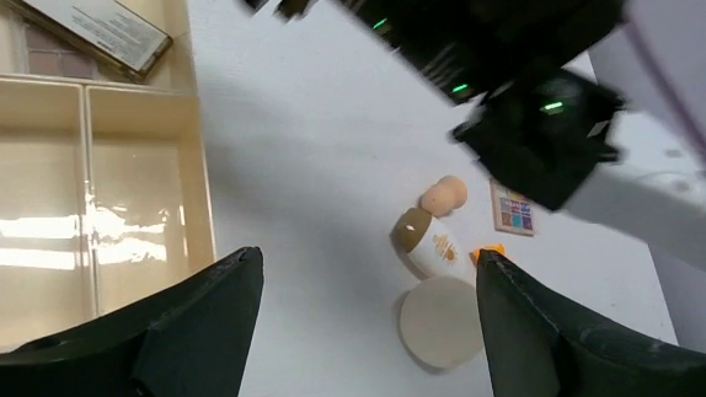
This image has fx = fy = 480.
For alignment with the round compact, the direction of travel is right.
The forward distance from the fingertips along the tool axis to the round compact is 5.1 inches.
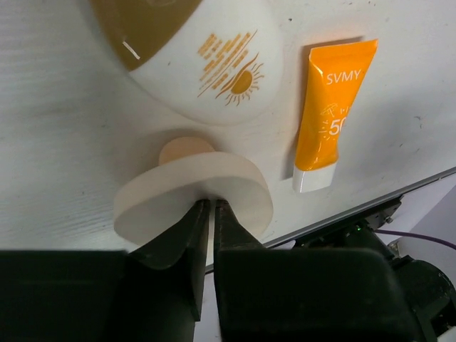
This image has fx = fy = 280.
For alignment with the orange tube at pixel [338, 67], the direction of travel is right.
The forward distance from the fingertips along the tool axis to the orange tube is 2.6 inches.
